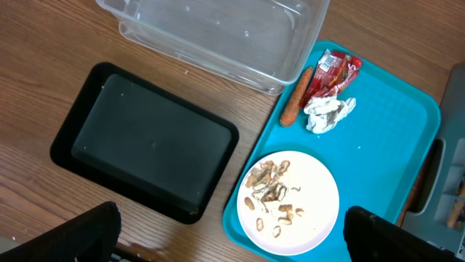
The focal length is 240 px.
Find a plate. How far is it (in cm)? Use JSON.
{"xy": [307, 175], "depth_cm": 43.3}
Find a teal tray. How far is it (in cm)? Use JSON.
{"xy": [372, 151], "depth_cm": 45.5}
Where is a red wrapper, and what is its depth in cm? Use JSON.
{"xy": [336, 73], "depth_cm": 43.8}
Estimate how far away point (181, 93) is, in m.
0.433
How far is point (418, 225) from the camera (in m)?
0.429
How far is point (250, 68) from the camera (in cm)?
33.8
